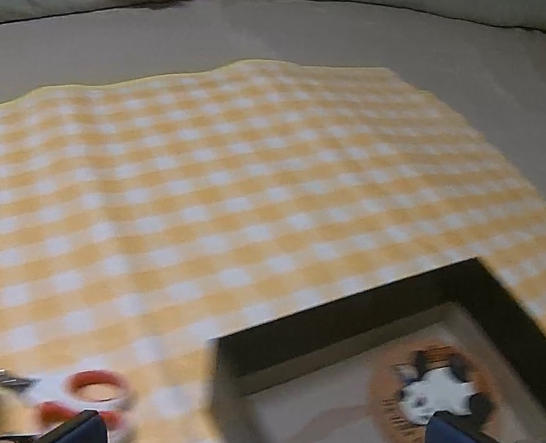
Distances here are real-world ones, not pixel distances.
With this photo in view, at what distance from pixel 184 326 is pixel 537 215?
428 millimetres

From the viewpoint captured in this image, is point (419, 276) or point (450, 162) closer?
point (419, 276)

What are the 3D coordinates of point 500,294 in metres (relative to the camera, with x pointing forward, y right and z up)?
(0.297, 0.153, -0.044)

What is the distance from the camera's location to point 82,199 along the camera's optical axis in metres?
0.393

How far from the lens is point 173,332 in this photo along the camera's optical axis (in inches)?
12.07

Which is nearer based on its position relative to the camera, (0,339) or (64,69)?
(0,339)

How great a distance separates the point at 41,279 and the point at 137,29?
0.536 metres

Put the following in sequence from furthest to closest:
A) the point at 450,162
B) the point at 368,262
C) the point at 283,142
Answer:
the point at 450,162
the point at 283,142
the point at 368,262

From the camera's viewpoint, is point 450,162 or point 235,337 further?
point 450,162

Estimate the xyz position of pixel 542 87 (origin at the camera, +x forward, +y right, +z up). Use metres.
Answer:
(0.898, 0.571, 0.310)

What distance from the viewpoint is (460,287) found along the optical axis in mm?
327

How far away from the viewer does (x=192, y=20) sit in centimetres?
78.2

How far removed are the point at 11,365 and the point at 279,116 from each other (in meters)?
0.389

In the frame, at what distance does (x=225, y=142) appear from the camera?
1.614ft

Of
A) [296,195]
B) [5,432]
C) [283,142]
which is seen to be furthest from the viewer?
[283,142]

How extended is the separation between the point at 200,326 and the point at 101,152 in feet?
0.749

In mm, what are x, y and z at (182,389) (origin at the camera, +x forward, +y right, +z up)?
(275, -55, -100)

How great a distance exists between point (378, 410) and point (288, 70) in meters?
0.482

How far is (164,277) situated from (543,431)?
292mm

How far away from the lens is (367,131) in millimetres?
557

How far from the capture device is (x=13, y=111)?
19.08 inches

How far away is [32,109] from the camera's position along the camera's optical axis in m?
0.485

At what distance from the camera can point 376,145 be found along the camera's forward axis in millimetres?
536
